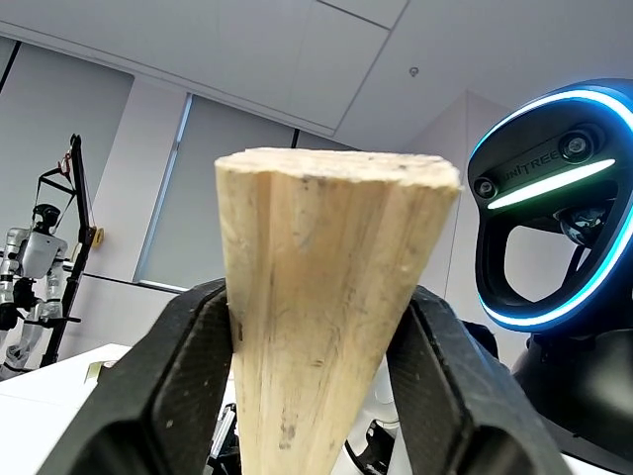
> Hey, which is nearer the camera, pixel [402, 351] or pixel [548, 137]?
Pixel [402, 351].
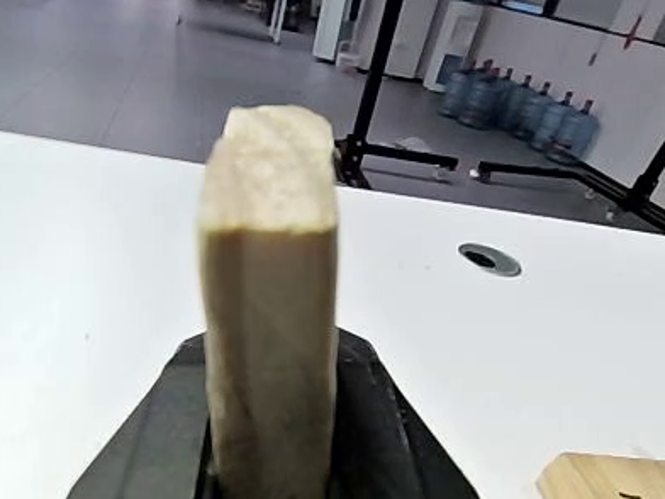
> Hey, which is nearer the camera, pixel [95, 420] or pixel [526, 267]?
Pixel [95, 420].
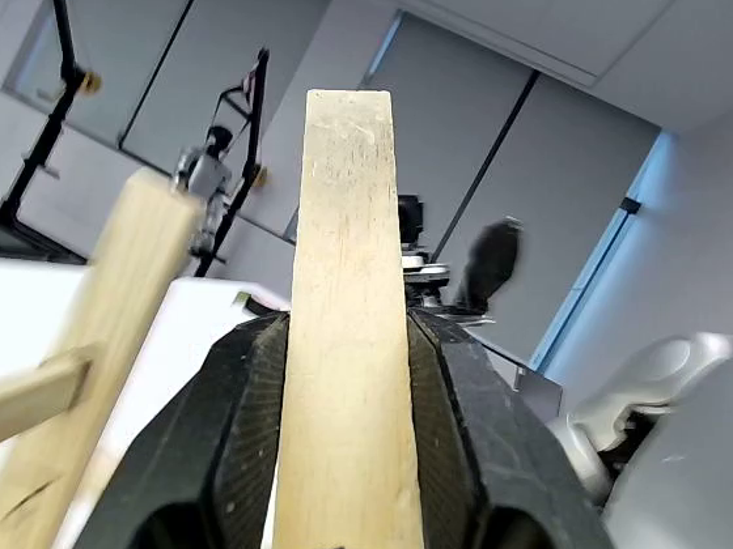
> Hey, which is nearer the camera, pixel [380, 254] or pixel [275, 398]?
Pixel [275, 398].
